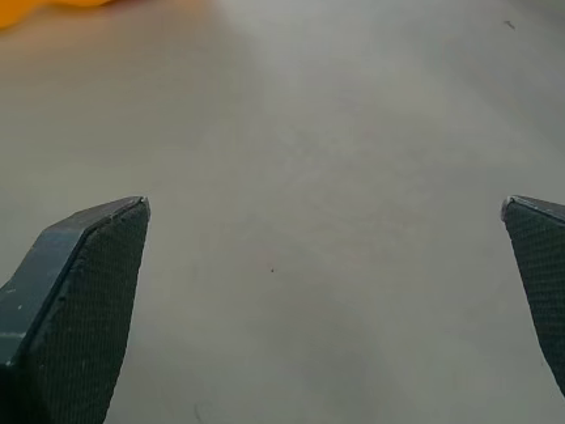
Input: How far from the camera would you say pixel (531,283) is? Roughly is fine.
Output: 9 cm
Input: camera distance: pixel (296,77) less than pixel (325,317)? Return a boolean.
Output: false
Input: What's the 3D distance pixel (352,405) to pixel (531,283)? Roughly is fine.
Output: 7 cm
